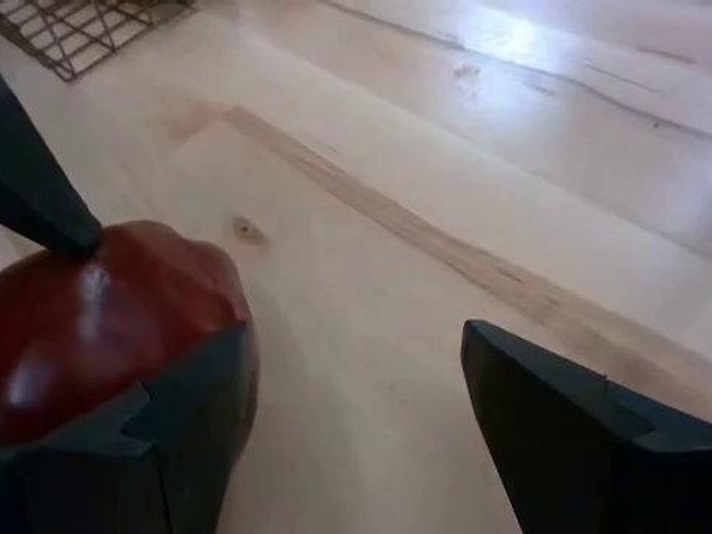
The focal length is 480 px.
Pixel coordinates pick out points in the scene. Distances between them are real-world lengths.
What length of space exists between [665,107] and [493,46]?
82mm

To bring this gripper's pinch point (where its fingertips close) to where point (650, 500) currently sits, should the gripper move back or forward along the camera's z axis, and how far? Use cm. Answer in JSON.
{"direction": "back", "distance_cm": 5.2}

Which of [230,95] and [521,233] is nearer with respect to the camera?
[521,233]

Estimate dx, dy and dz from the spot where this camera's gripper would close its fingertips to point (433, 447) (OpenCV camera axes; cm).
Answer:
(1.9, 3.4, 3.1)

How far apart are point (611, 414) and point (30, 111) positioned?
0.313 metres

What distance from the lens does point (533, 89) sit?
21.9cm

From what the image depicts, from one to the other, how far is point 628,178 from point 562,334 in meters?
0.072

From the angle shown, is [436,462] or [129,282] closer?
[129,282]

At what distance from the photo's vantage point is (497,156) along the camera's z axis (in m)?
0.200

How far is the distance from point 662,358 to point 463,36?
0.588 feet

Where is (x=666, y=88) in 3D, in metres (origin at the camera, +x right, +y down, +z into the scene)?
(0.130, -0.075, 0.210)

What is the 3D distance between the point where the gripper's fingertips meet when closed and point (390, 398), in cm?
4.6

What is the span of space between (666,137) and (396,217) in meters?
0.110

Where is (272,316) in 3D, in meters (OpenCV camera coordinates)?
(-0.030, 0.017, 0.170)

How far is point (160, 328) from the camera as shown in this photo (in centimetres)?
10.4

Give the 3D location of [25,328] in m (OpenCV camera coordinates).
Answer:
(-0.068, 0.013, 0.095)

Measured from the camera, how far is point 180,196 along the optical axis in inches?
8.22

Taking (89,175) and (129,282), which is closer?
(129,282)

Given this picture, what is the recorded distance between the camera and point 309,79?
244 mm

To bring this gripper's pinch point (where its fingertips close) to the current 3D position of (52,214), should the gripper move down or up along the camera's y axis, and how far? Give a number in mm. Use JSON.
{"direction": "up", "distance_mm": 29}

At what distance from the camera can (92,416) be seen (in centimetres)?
6.3

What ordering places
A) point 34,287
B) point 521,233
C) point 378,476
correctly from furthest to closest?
point 521,233 → point 378,476 → point 34,287

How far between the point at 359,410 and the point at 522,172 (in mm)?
112

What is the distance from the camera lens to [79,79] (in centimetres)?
27.2

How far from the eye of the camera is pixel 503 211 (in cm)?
18.4

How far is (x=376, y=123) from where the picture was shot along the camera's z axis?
0.219 m

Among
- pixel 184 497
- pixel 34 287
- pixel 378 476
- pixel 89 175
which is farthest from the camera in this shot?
pixel 89 175
